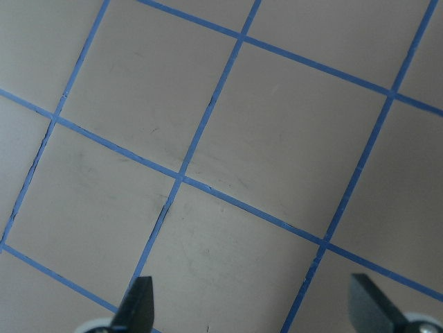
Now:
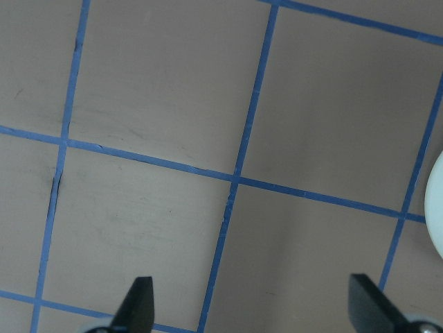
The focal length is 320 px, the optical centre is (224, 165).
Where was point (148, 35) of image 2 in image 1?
[272, 103]
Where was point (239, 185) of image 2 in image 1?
[327, 250]
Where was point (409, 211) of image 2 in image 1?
out of view
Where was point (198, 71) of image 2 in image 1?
[309, 141]
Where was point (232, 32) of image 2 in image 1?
[347, 113]
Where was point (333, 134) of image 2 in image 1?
[427, 223]
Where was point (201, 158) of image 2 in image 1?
[295, 217]
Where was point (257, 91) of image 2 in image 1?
[360, 168]
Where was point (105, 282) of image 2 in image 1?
[183, 310]
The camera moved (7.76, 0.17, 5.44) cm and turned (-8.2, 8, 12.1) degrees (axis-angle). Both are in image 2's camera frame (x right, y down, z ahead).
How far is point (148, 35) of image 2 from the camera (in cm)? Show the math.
Match in image 1: (272, 103)
Lens distortion: small
Without the rotation = (272, 103) rotated by (8.2, -8, -12.1) degrees = (209, 50)
Disparity in x = 209 - 148 = 61 px
Pixels from centre = 209 - 224 = -15 px
Depth = (focal length · move right - pixels from centre · move ahead) / disparity = (320 · 7.76 - (-15) · 5.44) / 61 = (2483.2 - (-81.6)) / 61 = 2564.8 / 61 = 42.0 cm
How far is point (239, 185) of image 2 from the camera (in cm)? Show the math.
Match in image 1: (327, 250)
Lens distortion: small
Without the rotation = (327, 250) rotated by (8.2, -8, -12.1) degrees = (288, 183)
Disparity in x = 288 - 239 = 49 px
Pixels from centre = 288 - 224 = 64 px
Depth = (focal length · move right - pixels from centre · move ahead) / disparity = (320 · 7.76 - 64 · 5.44) / 49 = (2483.2 - 348.16) / 49 = 2135.04 / 49 = 43.6 cm
